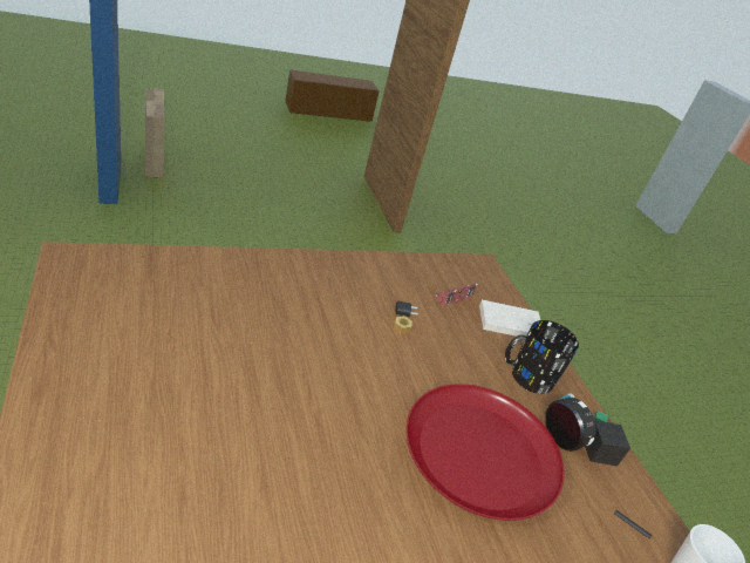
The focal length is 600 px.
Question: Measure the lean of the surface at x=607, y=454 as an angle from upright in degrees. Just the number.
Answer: 0

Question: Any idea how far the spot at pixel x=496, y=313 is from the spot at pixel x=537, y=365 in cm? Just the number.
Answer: 20.3

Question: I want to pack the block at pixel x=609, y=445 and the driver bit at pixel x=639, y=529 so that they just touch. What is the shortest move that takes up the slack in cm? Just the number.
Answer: 9.0

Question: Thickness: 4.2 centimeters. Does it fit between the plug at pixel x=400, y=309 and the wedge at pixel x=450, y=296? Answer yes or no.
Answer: yes

